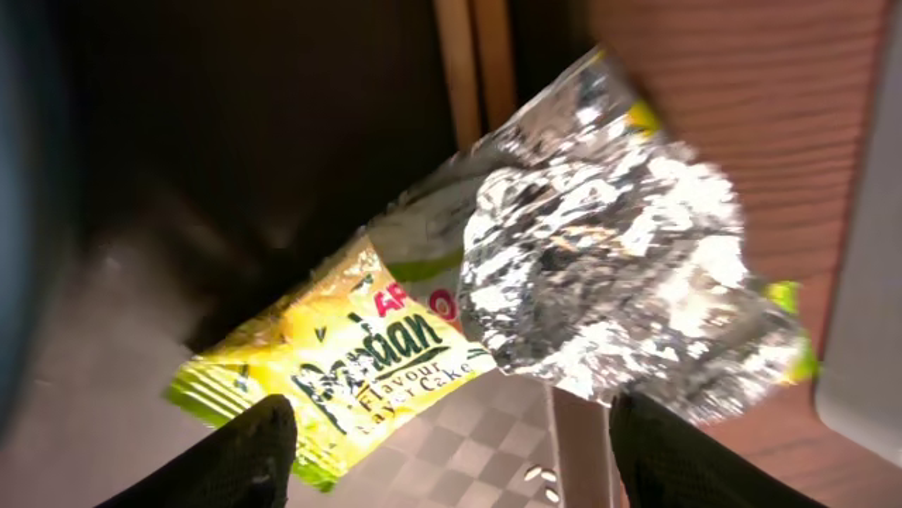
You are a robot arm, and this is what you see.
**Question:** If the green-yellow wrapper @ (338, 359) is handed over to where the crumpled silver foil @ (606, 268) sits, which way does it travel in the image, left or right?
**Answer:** right

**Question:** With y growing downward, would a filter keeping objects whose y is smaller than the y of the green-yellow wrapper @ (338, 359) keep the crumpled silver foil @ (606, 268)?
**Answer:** yes

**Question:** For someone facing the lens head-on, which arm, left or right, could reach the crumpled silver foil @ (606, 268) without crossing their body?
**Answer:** left

